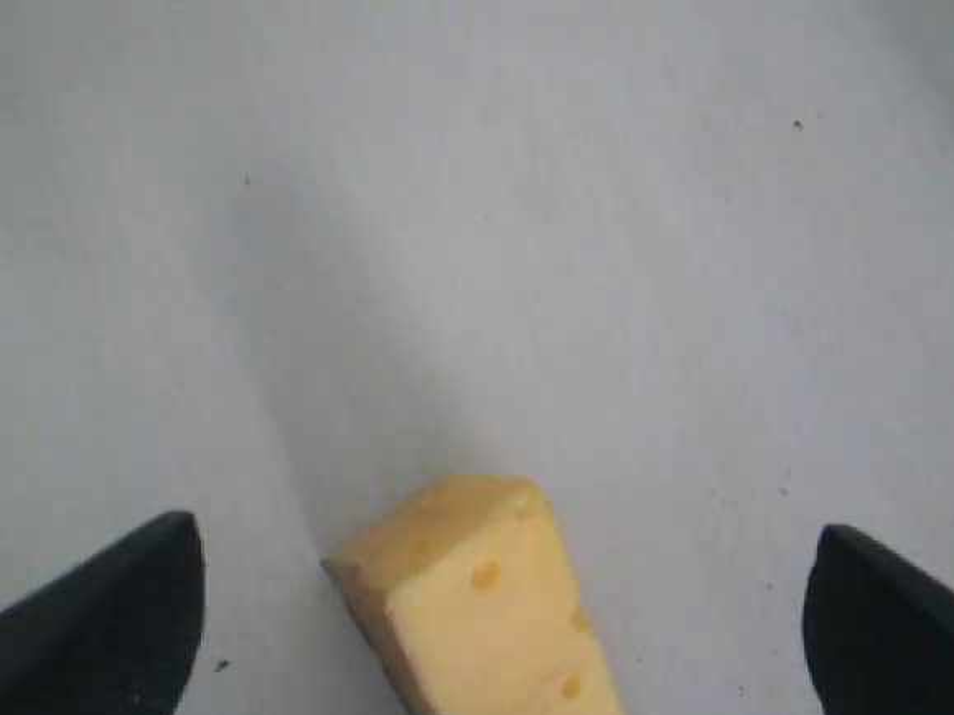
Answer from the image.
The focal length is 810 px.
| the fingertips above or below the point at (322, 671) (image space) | above |
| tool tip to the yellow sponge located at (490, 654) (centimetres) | 2 |
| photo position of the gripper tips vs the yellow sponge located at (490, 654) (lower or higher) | higher |
